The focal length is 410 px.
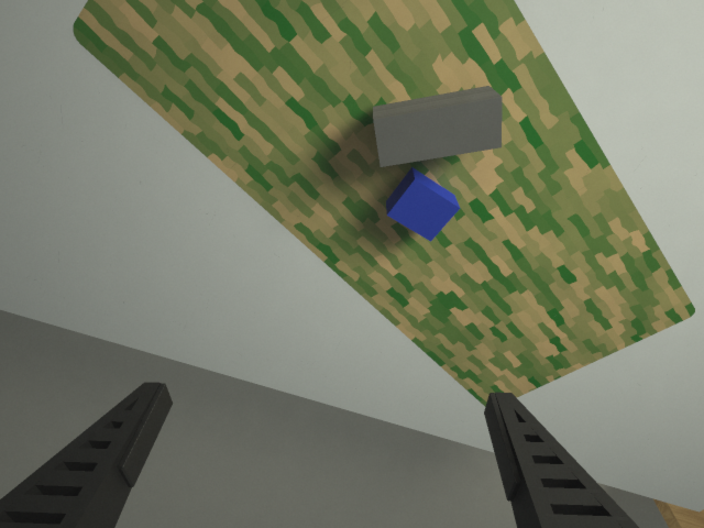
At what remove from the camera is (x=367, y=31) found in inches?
13.35

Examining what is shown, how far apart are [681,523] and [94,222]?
6.289 ft

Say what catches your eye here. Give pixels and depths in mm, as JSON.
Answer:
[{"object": "block", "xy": [421, 205], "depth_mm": 392}]

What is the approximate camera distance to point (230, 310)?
1.686 feet

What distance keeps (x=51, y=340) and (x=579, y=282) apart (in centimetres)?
161.8

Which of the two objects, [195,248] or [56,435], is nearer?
[195,248]

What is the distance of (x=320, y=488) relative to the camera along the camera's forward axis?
6.286 feet

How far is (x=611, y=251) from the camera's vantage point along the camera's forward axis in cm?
44.9

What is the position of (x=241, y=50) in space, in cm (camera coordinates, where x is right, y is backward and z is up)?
(-9.3, -35.0, 18.0)

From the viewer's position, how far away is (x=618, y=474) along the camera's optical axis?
691mm

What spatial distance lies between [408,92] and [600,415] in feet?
1.78

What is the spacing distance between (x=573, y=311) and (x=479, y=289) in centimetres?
12.2

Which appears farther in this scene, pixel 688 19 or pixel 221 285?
pixel 221 285

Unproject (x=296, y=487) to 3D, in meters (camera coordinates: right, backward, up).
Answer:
(-0.257, -1.917, -1.035)

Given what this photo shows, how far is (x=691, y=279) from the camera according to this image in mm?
467

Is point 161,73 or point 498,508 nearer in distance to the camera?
point 161,73

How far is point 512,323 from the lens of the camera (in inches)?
20.15

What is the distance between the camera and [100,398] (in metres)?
1.59
